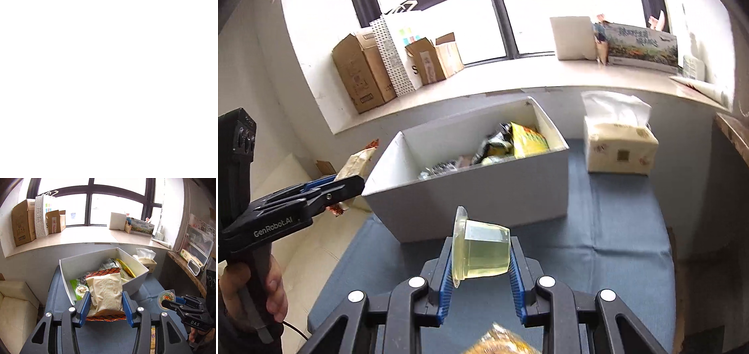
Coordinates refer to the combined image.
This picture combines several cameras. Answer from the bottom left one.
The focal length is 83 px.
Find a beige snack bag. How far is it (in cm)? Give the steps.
Location: (106, 293)
Endpoints: (91, 295), (121, 293)
Apparent size = √((121 − 91)² + (295 − 293)²) = 30 px
Physical size ≈ 4.4 cm
Distance from the camera = focal length × physical size / apparent size = 83 × 4.4 / 30 = 12.2 cm
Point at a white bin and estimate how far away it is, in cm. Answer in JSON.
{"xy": [81, 262], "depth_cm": 34.1}
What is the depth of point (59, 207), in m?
0.603
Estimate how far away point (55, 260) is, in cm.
42.1
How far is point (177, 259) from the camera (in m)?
0.474
